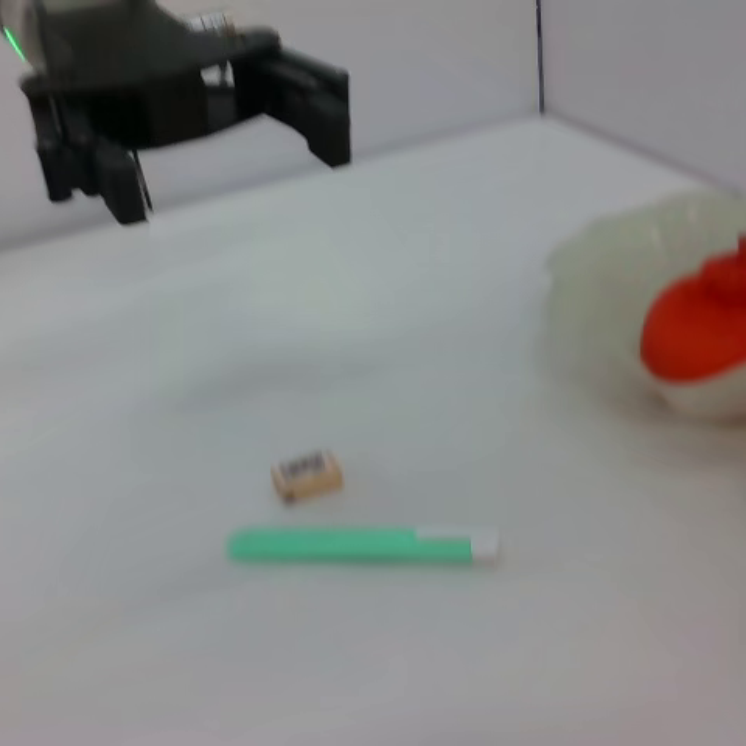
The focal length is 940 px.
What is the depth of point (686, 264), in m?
0.565
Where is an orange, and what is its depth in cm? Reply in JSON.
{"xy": [732, 319], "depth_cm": 45.9}
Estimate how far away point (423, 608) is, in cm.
39.7
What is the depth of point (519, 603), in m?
0.391
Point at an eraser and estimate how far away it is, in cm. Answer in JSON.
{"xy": [306, 474], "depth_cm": 46.9}
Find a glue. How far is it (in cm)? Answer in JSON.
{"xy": [359, 544], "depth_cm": 42.7}
